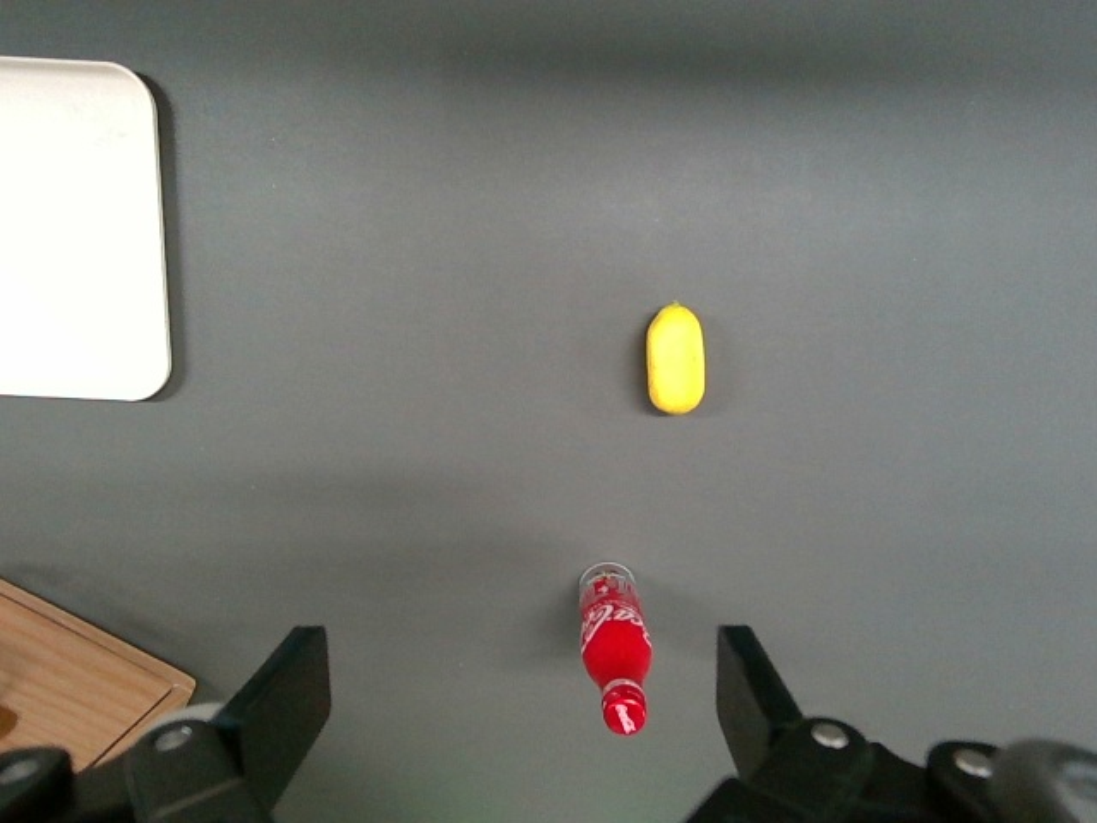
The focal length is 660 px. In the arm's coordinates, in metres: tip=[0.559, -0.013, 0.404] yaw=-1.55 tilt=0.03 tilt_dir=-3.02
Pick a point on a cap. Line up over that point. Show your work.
Cap: pixel (623, 698)
Going straight down, the gripper lands at: (546, 397)
Error right in the picture ≈ 0.049 m
Error up in the picture ≈ -0.168 m
Picture right, in the arm's axes = (cos(yaw), sin(yaw)) = (cos(-1.55), sin(-1.55)) = (0.021, -1.000)
Picture up, in the arm's axes = (-sin(yaw), cos(yaw)) = (1.000, 0.021)
Move = error right · picture right + error up · picture up = 0.049 · (0.021, -1.000) + (-0.168) · (1.000, 0.021) = (-0.167, -0.053) m
New position = tip + move = (0.559, -0.013) + (-0.167, -0.053) = (0.392, -0.066) m
Length of the move = √((-0.167)² + (-0.053)²) = 0.175 m
Lined up already (within 0.02 m)? 0.175 ≥ 0.02, so no
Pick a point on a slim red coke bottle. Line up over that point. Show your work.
Slim red coke bottle: pixel (614, 638)
Going straight down, the gripper lands at: (546, 397)
Error right in the picture ≈ 0.048 m
Error up in the picture ≈ -0.159 m
Picture right, in the arm's axes = (cos(yaw), sin(yaw)) = (cos(-1.55), sin(-1.55)) = (0.021, -1.000)
Picture up, in the arm's axes = (-sin(yaw), cos(yaw)) = (1.000, 0.021)
Move = error right · picture right + error up · picture up = 0.048 · (0.021, -1.000) + (-0.159) · (1.000, 0.021) = (-0.158, -0.051) m
New position = tip + move = (0.559, -0.013) + (-0.158, -0.051) = (0.401, -0.064) m
Length of the move = √((-0.158)² + (-0.051)²) = 0.166 m
Lined up already (within 0.02 m)? 0.166 ≥ 0.02, so no
